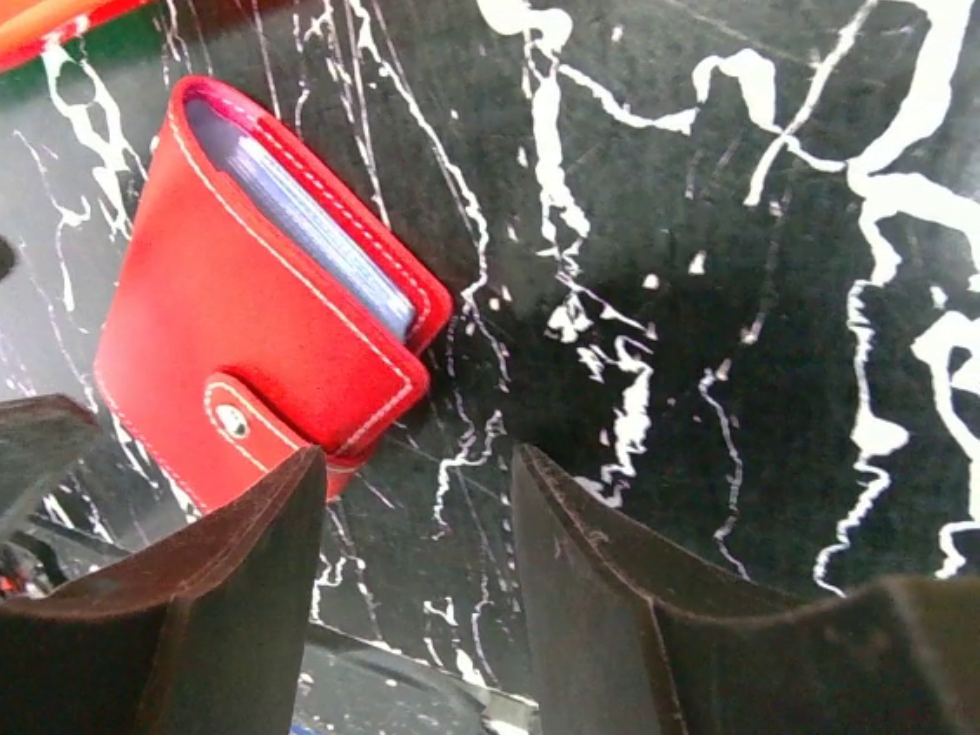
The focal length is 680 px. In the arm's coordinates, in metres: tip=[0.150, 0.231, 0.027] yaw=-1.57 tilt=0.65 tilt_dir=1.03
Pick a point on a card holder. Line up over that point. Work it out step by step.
Card holder: at (247, 351)
Spot straight below the gripper: (452, 433)
Error right in the image ≈ -0.040 m
Error up in the image ≈ 0.020 m
Image right, in the arm's axes = (cos(yaw), sin(yaw)) = (cos(-1.57), sin(-1.57)) = (0.001, -1.000)
Image up, in the arm's axes = (-sin(yaw), cos(yaw)) = (1.000, 0.001)
Move = error right × image right + error up × image up = -0.040 × (0.001, -1.000) + 0.020 × (1.000, 0.001) = (0.020, 0.040) m
New position = tip + move = (0.150, 0.231) + (0.020, 0.040) = (0.170, 0.271) m
Length of the move = √(0.020² + 0.040²) = 0.045 m
Lined up before the move (within 0.02 m)? 0.045 ≥ 0.02, so no
